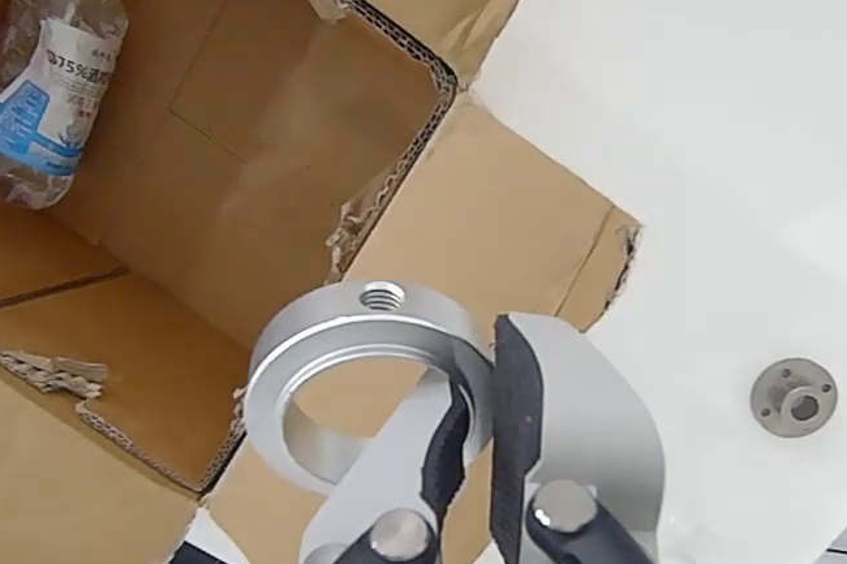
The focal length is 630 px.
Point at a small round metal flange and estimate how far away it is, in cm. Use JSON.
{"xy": [794, 396], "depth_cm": 40.6}
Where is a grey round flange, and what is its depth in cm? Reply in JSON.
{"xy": [353, 319], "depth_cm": 11.7}
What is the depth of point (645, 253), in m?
0.41
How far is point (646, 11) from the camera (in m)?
0.37
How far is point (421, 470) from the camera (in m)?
0.10
